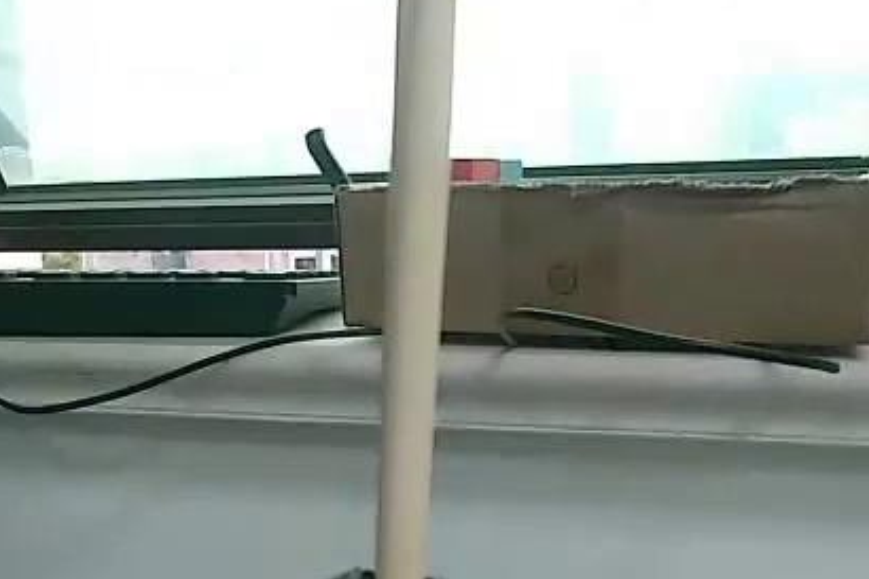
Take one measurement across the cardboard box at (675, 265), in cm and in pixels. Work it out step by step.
Actual size ≈ 4.9 cm
Endpoints: (675, 181), (675, 331)
Size in the image = 331 − 181 = 150 px
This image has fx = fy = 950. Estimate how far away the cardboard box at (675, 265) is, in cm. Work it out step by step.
Distance = focal length × actual size ÷ size in the image = 950 × 4.9 ÷ 150 = 31.0 cm
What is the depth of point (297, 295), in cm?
37.6
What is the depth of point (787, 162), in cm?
70.0
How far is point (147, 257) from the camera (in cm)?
82.3
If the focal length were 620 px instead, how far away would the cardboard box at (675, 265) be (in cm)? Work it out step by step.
Distance = focal length × actual size ÷ size in the image = 620 × 4.9 ÷ 150 = 20.3 cm
